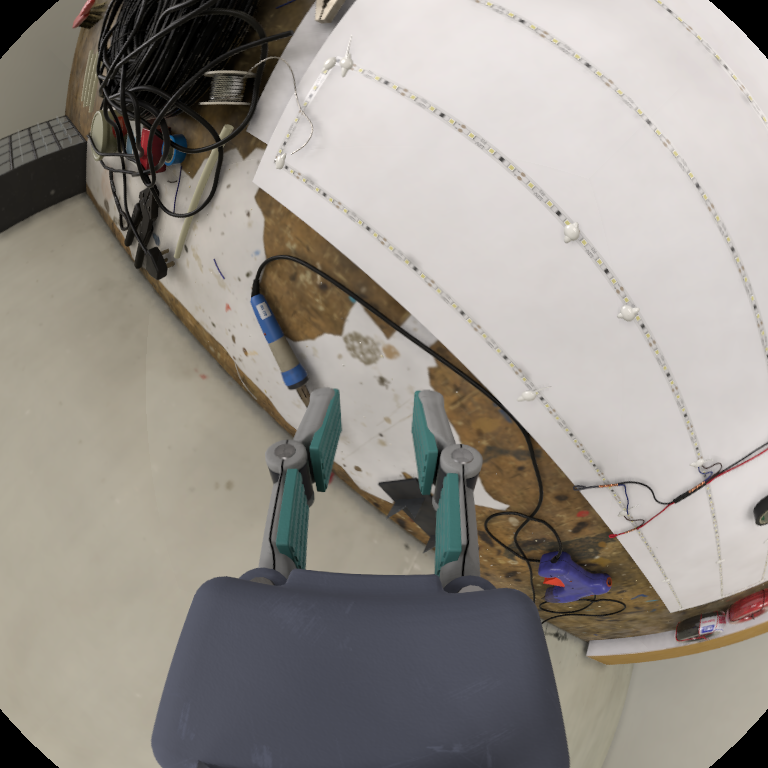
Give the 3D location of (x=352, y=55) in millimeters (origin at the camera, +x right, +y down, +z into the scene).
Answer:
(-23, -243, 128)

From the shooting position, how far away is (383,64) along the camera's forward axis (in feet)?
0.419

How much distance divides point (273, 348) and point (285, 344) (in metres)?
0.015

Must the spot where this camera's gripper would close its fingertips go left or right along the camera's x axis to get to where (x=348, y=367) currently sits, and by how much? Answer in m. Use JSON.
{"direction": "left", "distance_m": 0.036}

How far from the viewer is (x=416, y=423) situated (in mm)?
132

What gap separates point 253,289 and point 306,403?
156 mm

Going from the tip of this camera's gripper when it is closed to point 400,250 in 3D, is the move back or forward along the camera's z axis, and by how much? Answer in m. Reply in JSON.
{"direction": "forward", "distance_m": 0.083}

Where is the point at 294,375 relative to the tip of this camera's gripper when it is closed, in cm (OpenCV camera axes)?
(-10.4, -3.0, 21.9)

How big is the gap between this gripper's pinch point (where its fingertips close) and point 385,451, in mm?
274

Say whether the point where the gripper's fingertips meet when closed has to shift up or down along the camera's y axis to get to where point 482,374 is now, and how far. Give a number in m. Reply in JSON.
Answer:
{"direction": "up", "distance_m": 0.028}

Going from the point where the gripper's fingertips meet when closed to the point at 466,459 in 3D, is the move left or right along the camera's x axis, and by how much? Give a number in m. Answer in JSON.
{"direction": "right", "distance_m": 0.031}

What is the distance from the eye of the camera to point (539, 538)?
36.6 centimetres

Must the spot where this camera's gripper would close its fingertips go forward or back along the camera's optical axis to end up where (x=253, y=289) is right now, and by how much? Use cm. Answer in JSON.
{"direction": "forward", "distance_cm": 18.4}

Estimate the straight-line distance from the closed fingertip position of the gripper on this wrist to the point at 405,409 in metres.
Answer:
0.202

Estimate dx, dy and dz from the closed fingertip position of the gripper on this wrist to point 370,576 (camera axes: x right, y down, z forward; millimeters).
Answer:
(1, 20, -81)

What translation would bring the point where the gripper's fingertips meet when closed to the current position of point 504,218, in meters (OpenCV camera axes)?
(0.084, -0.130, 0.035)

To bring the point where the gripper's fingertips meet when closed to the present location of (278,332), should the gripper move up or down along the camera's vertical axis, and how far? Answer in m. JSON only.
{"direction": "up", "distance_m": 0.081}

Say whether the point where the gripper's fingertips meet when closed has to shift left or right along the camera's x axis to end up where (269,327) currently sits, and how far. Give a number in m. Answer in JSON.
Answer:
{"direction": "left", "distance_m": 0.130}

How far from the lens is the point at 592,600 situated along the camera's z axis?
0.407 metres
